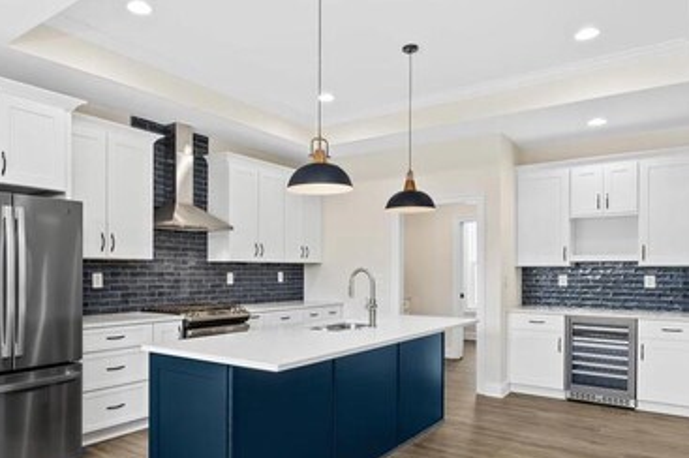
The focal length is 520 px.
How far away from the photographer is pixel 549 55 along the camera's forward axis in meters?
4.38

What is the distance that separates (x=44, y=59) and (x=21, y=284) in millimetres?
1566

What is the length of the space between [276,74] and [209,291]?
94.9 inches

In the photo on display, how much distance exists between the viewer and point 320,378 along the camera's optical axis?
115 inches

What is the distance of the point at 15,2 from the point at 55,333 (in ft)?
6.44

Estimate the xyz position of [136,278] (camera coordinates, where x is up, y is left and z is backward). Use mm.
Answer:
(-481, 1996, -4823)

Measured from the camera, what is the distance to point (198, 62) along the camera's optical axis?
4.35 meters

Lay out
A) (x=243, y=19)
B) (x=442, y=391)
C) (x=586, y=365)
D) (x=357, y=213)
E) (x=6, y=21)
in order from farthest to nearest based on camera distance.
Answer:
(x=357, y=213), (x=586, y=365), (x=442, y=391), (x=243, y=19), (x=6, y=21)

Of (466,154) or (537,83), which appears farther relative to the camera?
(466,154)

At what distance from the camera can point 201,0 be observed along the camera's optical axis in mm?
3383

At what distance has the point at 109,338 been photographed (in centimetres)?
380

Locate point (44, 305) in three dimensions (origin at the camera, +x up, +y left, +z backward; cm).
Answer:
(-49, 195, -321)

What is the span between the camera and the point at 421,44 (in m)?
4.12

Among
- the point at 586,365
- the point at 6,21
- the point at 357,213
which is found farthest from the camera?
the point at 357,213

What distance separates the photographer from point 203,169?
18.6ft

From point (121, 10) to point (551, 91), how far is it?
11.6 ft

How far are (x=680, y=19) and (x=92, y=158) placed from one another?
173 inches

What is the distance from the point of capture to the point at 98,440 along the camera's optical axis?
3.75m

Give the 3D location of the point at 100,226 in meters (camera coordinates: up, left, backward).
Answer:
(0.02, 2.04, -4.24)

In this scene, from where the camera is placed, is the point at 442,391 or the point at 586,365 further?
the point at 586,365

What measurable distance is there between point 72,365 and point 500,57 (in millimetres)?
3954

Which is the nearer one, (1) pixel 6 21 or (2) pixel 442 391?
(1) pixel 6 21

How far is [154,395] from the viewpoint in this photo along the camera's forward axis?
8.80 ft
